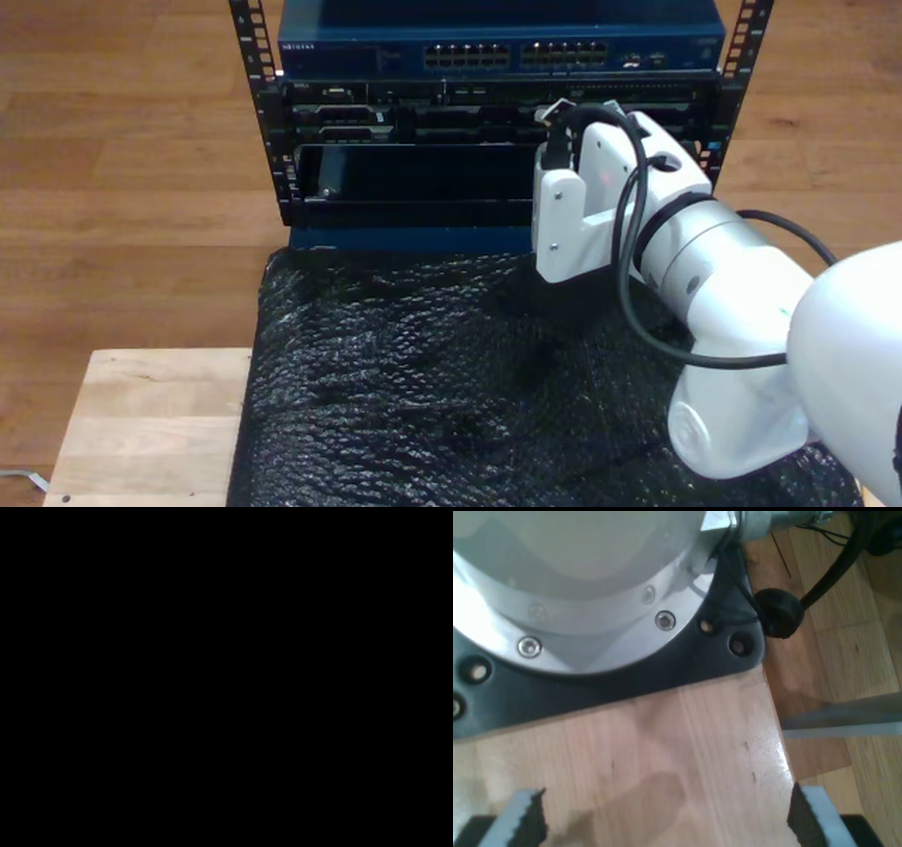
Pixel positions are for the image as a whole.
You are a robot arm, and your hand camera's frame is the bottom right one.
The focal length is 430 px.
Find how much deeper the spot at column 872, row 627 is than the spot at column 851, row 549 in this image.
Approx. 32.6 in
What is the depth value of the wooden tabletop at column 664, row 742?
Approx. 7.4 in
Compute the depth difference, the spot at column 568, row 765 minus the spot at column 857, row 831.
Approx. 2.6 in
